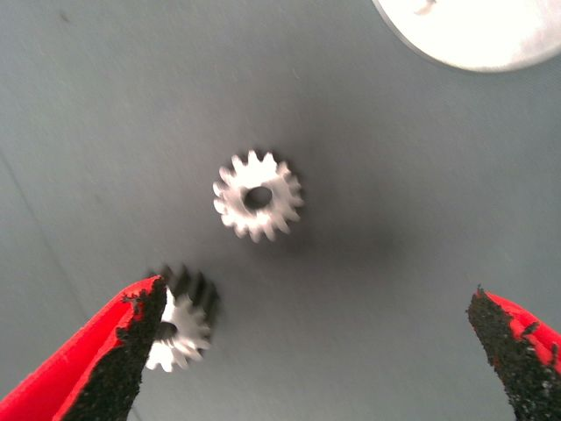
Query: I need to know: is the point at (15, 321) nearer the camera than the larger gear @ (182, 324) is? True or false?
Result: False.
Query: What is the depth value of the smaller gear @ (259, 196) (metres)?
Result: Close to 0.174 m.
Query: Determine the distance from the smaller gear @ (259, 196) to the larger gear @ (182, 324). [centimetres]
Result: 7.9 cm
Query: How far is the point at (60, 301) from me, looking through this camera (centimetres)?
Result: That's 20.9 cm.
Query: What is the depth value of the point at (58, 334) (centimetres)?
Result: 21.7 cm or so.
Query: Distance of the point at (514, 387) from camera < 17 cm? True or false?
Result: True.
